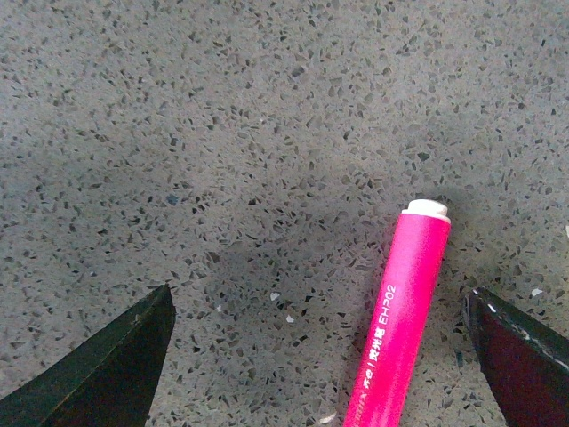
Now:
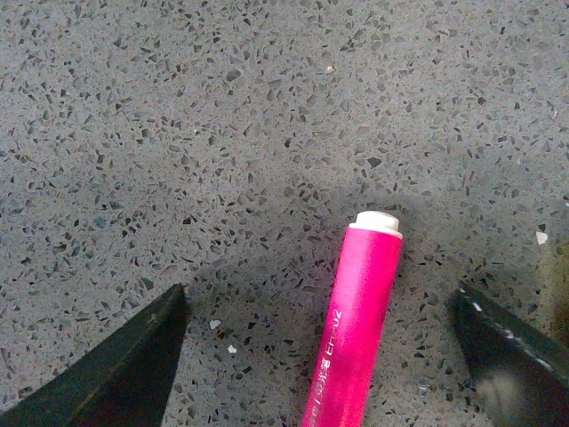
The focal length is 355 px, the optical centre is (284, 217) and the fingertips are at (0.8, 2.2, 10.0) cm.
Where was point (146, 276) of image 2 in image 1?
[213, 250]
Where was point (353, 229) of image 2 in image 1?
[406, 214]
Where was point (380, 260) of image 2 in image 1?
[432, 241]
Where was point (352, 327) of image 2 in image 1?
[406, 300]
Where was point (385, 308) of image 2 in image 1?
[434, 285]
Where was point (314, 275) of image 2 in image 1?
[366, 256]
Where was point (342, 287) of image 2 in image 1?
[395, 265]
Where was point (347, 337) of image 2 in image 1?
[400, 308]
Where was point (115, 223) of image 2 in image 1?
[185, 201]
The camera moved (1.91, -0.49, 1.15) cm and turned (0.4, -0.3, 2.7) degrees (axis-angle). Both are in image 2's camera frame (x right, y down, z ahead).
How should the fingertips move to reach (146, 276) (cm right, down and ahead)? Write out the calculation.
Match in image 1: (213, 250)
Lens distortion: small
Without the rotation = (213, 250) rotated by (-0.4, 0.3, -2.7) degrees = (217, 256)
Shift in x = 217 - 146 = 71 px
Pixels from centre = 217 - 284 = -67 px
Depth = (focal length · move right - pixels from centre · move ahead) / shift = (355 · 1.91 - (-67) · 1.15) / 71 = (678.05 - (-77.05)) / 71 = 755.1 / 71 = 10.6 cm
Right of the camera = (x - centre x) · depth / focal length = (146 - 284) · 10.6 / 355 = -4.1 cm
Down from the camera = (y - centre y) · depth / focal length = (276 - 217) · 10.6 / 355 = 1.8 cm
Offset = (right, down, depth) - fingertips = (-4.1, 1.8, 10.6) - (0.8, 2.2, 10.0) = (-4.9, -0.4, 0.6) cm
Would the fingertips close on that exact spot? maybe
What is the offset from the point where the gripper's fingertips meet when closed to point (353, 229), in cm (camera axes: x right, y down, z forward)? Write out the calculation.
Match in image 1: (406, 214)
Lens distortion: small
Without the rotation = (406, 214) rotated by (-0.4, 0.3, -2.7) degrees = (408, 211)
Shift in x = 408 - 353 = 55 px
Pixels from centre = 408 - 284 = 124 px
Depth = (focal length · move right - pixels from centre · move ahead) / shift = (355 · 1.91 - 124 · 1.15) / 55 = (678.05 - 142.6) / 55 = 535.45 / 55 = 9.7 cm
Right of the camera = (x - centre x) · depth / focal length = (353 - 284) · 9.7 / 355 = 1.9 cm
Down from the camera = (y - centre y) · depth / focal length = (229 - 217) · 9.7 / 355 = 0.3 cm
Offset = (right, down, depth) - fingertips = (1.9, 0.3, 9.7) - (0.8, 2.2, 10.0) = (1.1, -1.9, -0.3) cm
Would the fingertips close on that exact spot? no
